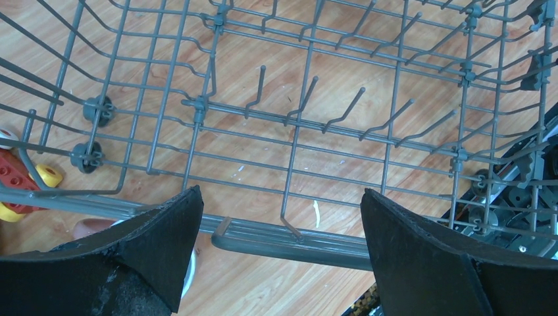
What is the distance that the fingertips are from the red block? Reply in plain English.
310mm in a straight line.
